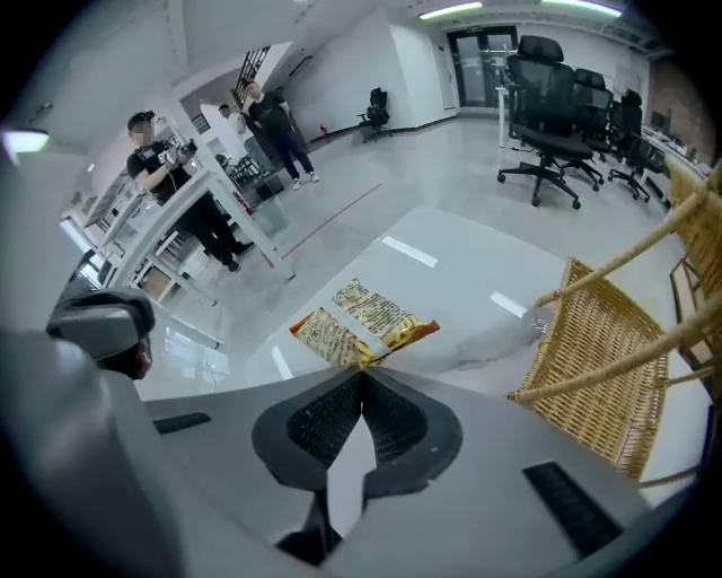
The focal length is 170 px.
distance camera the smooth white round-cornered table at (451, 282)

236 millimeters

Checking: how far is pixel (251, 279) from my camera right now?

1242 millimeters

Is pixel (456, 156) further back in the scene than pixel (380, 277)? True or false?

true

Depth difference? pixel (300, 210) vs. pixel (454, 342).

1520 millimeters

